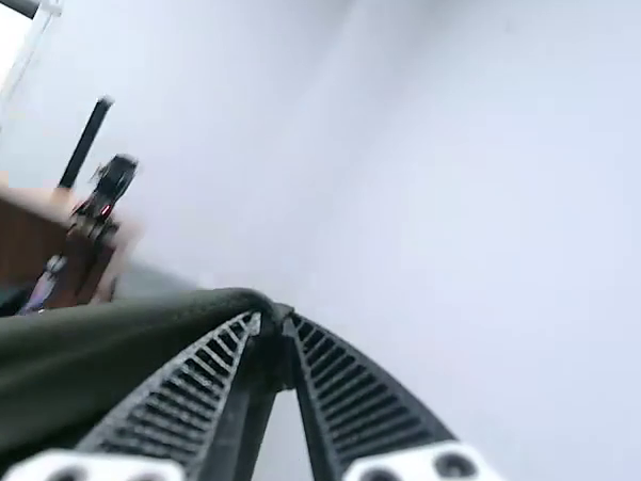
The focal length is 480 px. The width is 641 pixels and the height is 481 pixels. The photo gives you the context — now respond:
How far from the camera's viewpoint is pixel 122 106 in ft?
5.369

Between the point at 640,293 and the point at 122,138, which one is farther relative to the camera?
the point at 122,138

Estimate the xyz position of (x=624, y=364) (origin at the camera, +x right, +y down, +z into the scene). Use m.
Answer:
(0.453, 0.184, 0.737)

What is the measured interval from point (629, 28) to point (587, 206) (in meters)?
0.391

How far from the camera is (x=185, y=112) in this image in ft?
5.463

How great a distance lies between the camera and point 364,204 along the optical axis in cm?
144.2

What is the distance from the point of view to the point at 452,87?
52.60 inches

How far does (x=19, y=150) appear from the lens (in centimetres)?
159.7

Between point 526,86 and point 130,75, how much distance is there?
1.249 metres

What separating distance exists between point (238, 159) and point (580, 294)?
3.909ft

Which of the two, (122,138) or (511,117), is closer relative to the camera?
(511,117)

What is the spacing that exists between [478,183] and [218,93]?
39.15 inches

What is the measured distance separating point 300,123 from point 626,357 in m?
1.261

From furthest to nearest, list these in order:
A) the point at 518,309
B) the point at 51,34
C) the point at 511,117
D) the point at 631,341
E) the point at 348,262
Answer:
the point at 51,34 > the point at 348,262 > the point at 511,117 > the point at 518,309 > the point at 631,341

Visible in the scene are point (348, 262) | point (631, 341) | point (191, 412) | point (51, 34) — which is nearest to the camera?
point (191, 412)

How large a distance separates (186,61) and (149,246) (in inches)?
25.82

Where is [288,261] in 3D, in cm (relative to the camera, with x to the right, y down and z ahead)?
(-10.2, 6.8, 153.9)

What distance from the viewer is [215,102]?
5.529ft

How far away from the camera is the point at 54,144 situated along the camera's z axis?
5.287 ft

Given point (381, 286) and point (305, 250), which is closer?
point (381, 286)

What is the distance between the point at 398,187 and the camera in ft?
4.420

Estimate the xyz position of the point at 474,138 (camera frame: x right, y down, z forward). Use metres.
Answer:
(0.376, -0.251, 1.195)

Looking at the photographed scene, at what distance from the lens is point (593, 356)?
775 millimetres
